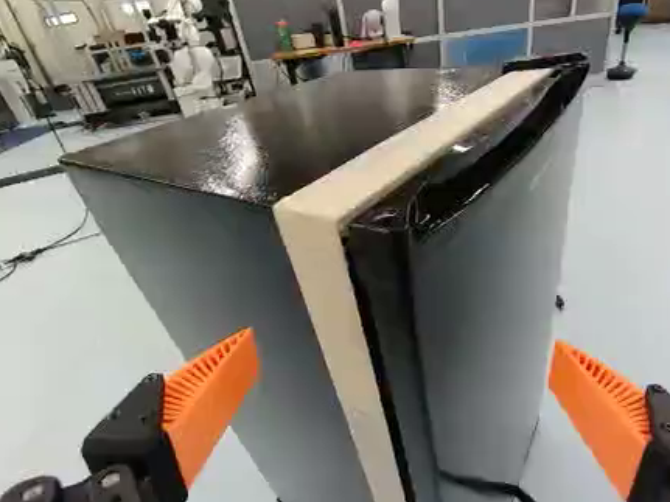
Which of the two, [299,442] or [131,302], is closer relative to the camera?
[299,442]

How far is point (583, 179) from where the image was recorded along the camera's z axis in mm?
1878

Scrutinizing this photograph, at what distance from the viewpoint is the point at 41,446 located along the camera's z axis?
1167 millimetres

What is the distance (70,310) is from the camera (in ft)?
5.915

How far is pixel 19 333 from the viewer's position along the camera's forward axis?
1721mm

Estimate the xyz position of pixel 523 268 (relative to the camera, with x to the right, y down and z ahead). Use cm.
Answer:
(19.6, 1.8, 36.0)

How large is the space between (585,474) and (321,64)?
343.6 centimetres

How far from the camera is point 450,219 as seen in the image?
8.09 inches

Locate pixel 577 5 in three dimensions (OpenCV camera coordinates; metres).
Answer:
(2.234, -2.299, 3.116)

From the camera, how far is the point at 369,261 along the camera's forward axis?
0.196 meters

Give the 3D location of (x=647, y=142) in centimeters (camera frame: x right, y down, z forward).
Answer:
(205.6, -73.0, 212.1)

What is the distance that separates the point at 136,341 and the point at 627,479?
1630mm

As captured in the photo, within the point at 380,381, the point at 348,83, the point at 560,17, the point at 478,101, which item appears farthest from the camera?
the point at 560,17

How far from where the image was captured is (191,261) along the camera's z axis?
356 mm

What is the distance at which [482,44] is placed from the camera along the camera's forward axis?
3.315 meters

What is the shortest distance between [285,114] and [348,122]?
102 mm

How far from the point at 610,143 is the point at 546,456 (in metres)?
2.335

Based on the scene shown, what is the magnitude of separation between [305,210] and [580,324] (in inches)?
46.83

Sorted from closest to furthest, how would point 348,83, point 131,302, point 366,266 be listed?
point 366,266 < point 348,83 < point 131,302

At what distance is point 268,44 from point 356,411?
10.944 ft

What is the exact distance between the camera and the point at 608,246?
1.347 meters

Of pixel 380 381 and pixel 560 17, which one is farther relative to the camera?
pixel 560 17

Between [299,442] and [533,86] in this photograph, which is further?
[299,442]
